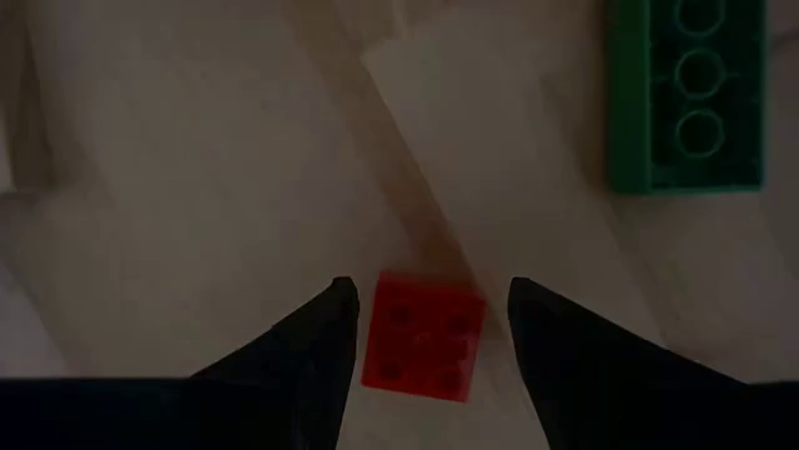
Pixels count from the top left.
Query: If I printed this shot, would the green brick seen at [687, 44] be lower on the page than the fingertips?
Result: No.
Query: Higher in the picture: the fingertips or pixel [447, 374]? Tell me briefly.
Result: In the picture, the fingertips appear higher than pixel [447, 374].
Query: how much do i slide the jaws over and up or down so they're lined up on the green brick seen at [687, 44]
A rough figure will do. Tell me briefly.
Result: Correction is 7cm to the right and 7cm up.
